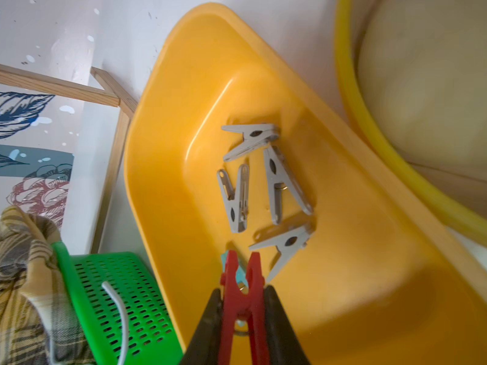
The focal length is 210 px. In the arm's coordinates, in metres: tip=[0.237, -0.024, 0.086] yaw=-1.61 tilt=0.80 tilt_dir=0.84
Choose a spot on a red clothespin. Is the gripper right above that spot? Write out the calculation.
Red clothespin: at (232, 268)
Where the gripper would land: (303, 255)
Error right in the picture ≈ -0.005 m
Error up in the picture ≈ 0.012 m, after correcting for the viewing angle (in raw pixels, the point is below the landing spot)
Picture right, in the arm's axes = (cos(yaw), sin(yaw)) = (cos(-1.61), sin(-1.61)) = (-0.039, -0.999)
Picture up, in the arm's axes = (-sin(yaw), cos(yaw)) = (0.999, -0.039)
Move = error right × picture right + error up × picture up = -0.005 × (-0.039, -0.999) + 0.012 × (0.999, -0.039) = (0.012, 0.005) m
New position = tip + move = (0.237, -0.024) + (0.012, 0.005) = (0.249, -0.019) m
Length of the move = √(0.012² + 0.005²) = 0.013 m
Lined up (within 0.02 m)? 0.013 < 0.02, so yes
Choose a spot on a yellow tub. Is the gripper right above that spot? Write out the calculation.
Yellow tub: at (358, 252)
Where the gripper would land: (303, 255)
Error right in the picture ≈ 0.035 m
Error up in the picture ≈ 0.008 m
Picture right, in the arm's axes = (cos(yaw), sin(yaw)) = (cos(-1.61), sin(-1.61)) = (-0.039, -0.999)
Picture up, in the arm's axes = (-sin(yaw), cos(yaw)) = (0.999, -0.039)
Move = error right × picture right + error up × picture up = 0.035 × (-0.039, -0.999) + 0.008 × (0.999, -0.039) = (0.007, -0.035) m
New position = tip + move = (0.237, -0.024) + (0.007, -0.035) = (0.244, -0.059) m
Length of the move = √(0.007² + (-0.035)²) = 0.036 m
Lined up (within 0.02 m)? 0.036 ≥ 0.02, so no
